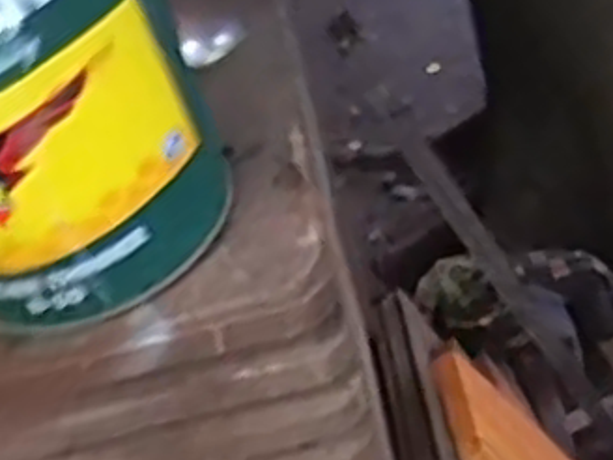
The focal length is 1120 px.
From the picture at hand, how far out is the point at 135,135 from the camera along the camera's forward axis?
0.549m

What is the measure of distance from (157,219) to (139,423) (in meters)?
0.122

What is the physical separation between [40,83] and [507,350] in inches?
42.68

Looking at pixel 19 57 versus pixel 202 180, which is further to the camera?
pixel 202 180

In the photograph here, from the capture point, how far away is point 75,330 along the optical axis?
1.902 ft

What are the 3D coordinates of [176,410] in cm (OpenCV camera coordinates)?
(-6.8, 9.5, 62.0)

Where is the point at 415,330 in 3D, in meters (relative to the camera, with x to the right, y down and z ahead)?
(0.120, 0.108, 1.231)

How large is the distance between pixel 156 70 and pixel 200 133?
0.149 ft

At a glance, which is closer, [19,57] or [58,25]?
[19,57]

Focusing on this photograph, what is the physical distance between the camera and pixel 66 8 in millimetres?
555

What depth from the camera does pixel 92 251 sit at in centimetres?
55.7

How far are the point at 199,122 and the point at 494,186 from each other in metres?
1.313

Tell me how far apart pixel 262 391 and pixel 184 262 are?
0.087m

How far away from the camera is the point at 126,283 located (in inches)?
22.42

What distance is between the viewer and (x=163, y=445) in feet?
2.087

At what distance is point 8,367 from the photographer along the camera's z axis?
23.29 inches

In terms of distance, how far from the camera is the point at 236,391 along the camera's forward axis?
2.012 feet

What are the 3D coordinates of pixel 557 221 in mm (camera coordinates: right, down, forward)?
(414, -13, 1823)

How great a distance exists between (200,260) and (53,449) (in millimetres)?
136

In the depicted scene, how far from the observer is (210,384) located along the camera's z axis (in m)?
0.608

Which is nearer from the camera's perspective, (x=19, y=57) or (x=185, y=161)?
(x=19, y=57)
